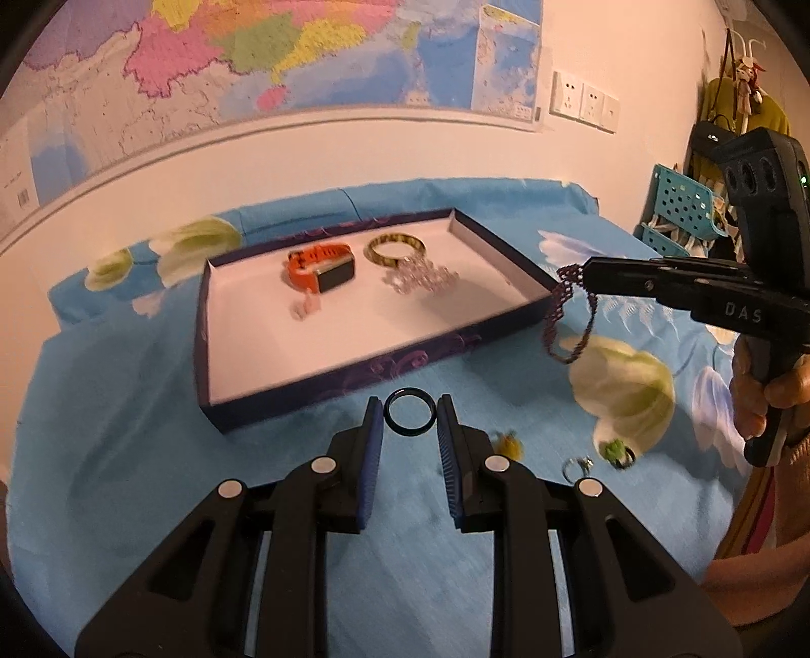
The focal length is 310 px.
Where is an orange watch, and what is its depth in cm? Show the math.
Location: (335, 270)
Edges: (289, 277), (354, 259)
Span in the image = √((354 - 289)² + (277 - 259)²) = 67 px
Actual span ≈ 6.2 cm
Depth = focal length × actual span / span in the image = 310 × 6.2 / 67 = 28.7 cm
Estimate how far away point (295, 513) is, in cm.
5.9
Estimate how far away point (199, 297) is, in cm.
21.8
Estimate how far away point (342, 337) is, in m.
0.238
